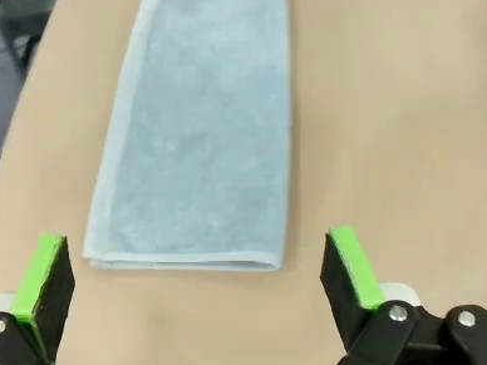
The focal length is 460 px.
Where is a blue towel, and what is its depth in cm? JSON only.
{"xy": [191, 193], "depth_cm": 40.6}
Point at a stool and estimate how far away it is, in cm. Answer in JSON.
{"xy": [24, 8], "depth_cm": 134.6}
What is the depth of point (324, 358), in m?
0.31
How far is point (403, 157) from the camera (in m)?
0.39
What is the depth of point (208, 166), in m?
0.42
